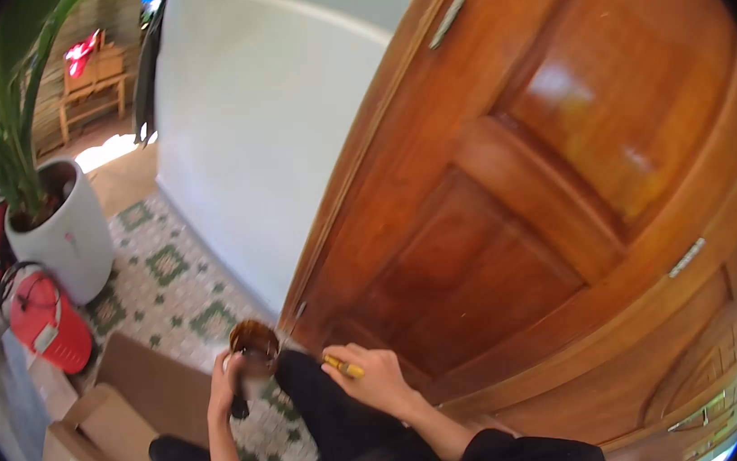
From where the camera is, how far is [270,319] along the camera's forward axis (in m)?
1.119

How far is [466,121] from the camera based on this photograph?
0.405m

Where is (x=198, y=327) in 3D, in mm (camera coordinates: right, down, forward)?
(-718, 408, 959)

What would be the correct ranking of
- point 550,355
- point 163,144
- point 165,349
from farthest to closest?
1. point 163,144
2. point 165,349
3. point 550,355

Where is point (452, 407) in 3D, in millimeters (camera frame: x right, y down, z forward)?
(290, 609, 782)

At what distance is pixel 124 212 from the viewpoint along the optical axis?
43.09 inches

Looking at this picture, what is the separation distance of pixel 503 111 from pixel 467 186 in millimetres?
147

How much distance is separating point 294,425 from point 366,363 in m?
0.773

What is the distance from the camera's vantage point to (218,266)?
1.160 m

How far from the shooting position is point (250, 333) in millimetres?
579

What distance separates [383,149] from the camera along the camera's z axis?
49.8 cm

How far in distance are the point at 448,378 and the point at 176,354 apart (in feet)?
3.360

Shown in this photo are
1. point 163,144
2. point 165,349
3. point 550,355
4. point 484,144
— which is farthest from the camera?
point 163,144

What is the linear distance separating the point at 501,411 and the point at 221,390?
0.855 metres

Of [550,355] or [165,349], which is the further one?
[165,349]

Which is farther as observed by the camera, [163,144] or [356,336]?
[163,144]

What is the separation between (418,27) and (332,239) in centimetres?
51.0

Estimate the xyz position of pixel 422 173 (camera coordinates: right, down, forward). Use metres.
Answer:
(0.097, -0.103, 0.484)

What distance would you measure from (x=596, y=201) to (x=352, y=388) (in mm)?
502

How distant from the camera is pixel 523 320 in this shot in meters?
0.530

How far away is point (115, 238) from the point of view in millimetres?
980

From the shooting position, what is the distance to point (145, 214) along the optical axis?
1179 millimetres
